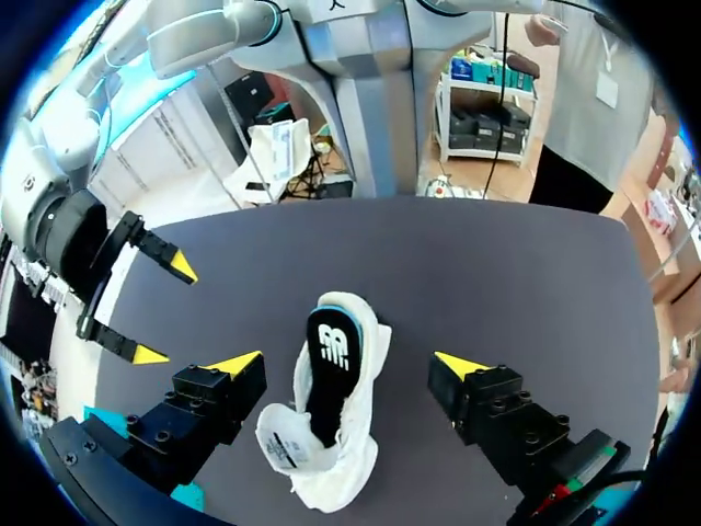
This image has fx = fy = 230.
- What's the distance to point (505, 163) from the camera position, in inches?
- 59.7in
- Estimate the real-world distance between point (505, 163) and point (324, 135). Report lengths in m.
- 1.711m
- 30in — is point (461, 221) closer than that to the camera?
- Yes
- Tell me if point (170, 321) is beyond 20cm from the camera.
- Yes
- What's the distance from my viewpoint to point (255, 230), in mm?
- 493mm
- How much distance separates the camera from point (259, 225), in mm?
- 500mm
